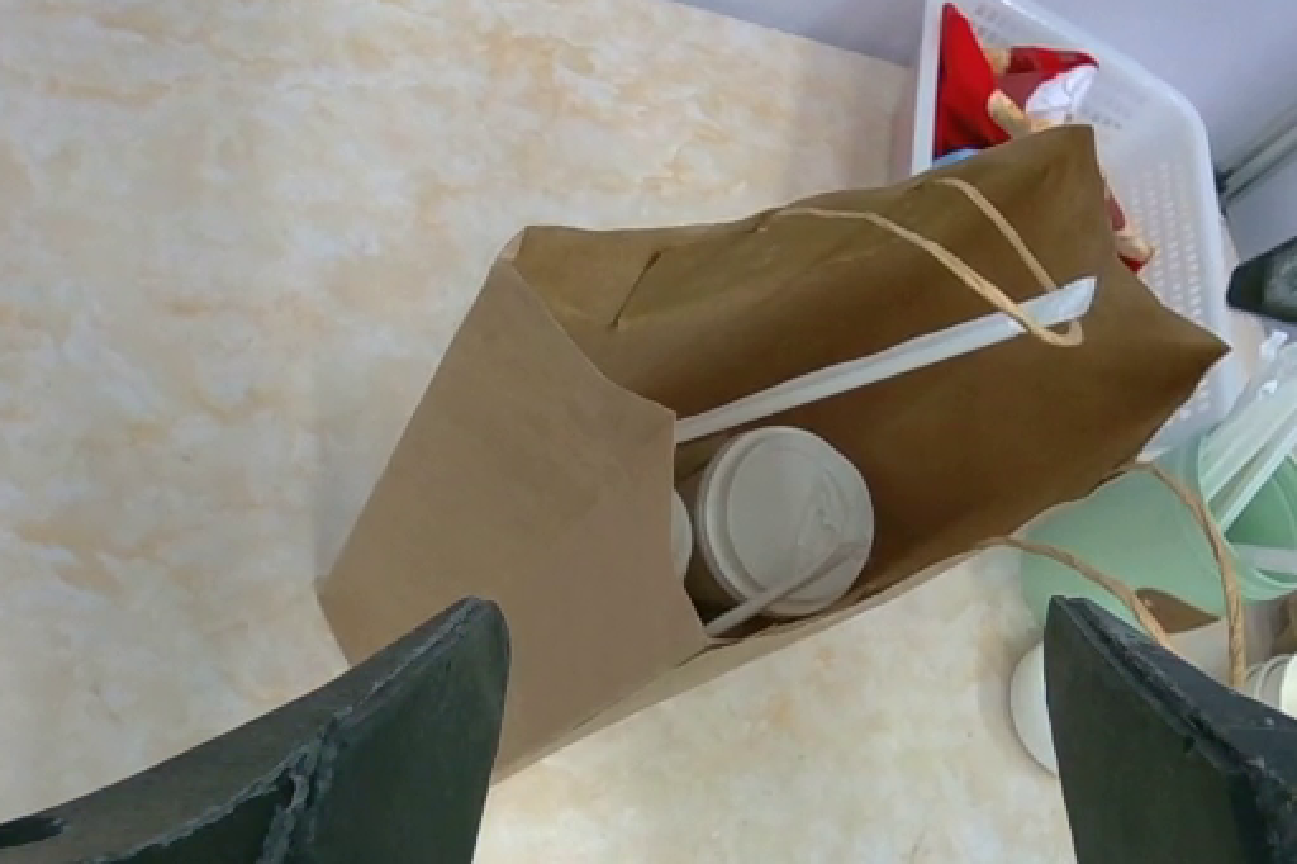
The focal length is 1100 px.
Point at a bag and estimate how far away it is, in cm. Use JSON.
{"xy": [632, 325], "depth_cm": 34.3}
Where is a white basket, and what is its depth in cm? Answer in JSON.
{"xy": [1153, 143], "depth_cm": 88.2}
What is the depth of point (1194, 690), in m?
0.11
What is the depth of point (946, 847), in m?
0.62
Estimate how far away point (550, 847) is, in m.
0.52
